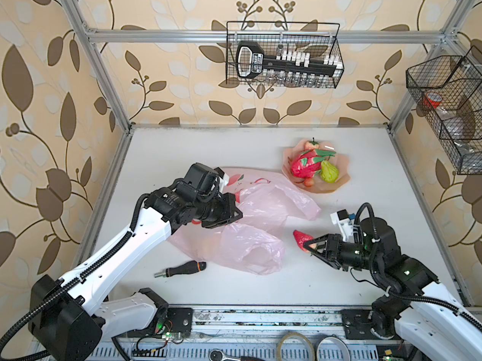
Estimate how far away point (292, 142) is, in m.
1.130
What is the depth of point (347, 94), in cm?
113.7
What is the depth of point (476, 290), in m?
0.814
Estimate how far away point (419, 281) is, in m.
0.555
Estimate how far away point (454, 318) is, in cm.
49.6
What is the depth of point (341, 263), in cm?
68.4
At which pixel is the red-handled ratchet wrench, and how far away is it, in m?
(218, 356), 0.697 m
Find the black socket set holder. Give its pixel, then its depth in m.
(252, 63), 0.858 m
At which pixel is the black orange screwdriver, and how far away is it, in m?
(191, 267), 0.830 m
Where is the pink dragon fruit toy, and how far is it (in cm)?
(307, 164), 97.8 cm
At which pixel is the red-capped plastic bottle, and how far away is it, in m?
(452, 124), 0.720 m
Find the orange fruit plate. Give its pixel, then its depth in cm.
(289, 152), 108.2 cm
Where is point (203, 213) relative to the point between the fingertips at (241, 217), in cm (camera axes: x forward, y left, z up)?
-12.8, 8.6, 3.8
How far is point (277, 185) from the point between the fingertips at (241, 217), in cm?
16.1
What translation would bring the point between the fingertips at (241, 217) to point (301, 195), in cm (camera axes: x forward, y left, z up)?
8.9, -18.0, 4.5
